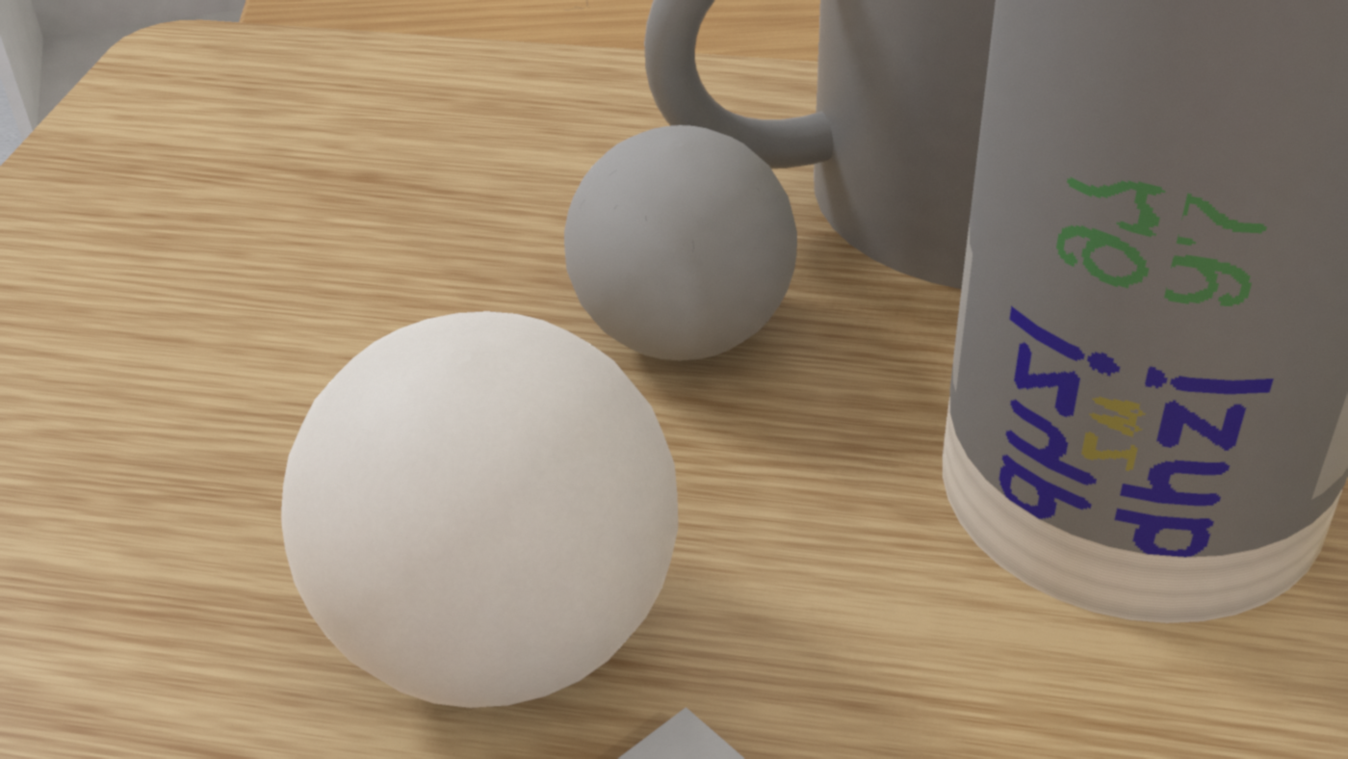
1. Please determine how far apart the spot at <1127, 451> and the ball at pixel <680, 243> are. Report lengths in cm.
~8.4 cm
2. Range to the ball at pixel <680, 243> in cm?
~26.6 cm
3. Estimate the distance from the camera to the spot at <1061, 145>. Report lengths in cm.
~20.2 cm
4. Measure the spot at <614, 377> to the spot at <1061, 145>, straight line. Report lengths in cm.
~6.8 cm
5. The spot at <627, 431> — depth in cm?
~21.2 cm
